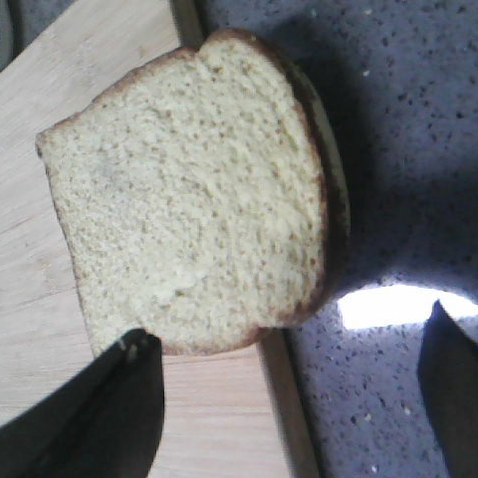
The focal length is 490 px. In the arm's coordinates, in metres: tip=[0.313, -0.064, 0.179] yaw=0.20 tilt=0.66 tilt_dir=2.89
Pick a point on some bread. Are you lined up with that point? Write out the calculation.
Bread: at (197, 181)
Going straight down, the gripper lands at: (399, 301)
Offset right in the picture ~ -0.062 m
Offset up in the picture ~ 0.044 m
Picture right, in the arm's axes = (cos(yaw), sin(yaw)) = (cos(0.20), sin(0.20)) = (0.980, 0.199)
Picture up, in the arm's axes = (-sin(yaw), cos(yaw)) = (-0.199, 0.980)
Move = offset right * picture right + offset up * picture up = -0.062 * (0.980, 0.199) + 0.044 * (-0.199, 0.980) = (-0.070, 0.031) m
New position = tip + move = (0.313, -0.064) + (-0.070, 0.031) = (0.243, -0.033) m
Length of the move = sqrt((-0.070)**2 + 0.031**2) = 0.077 m
Lined up (within 0.02 m)? 0.077 >= 0.02, so no
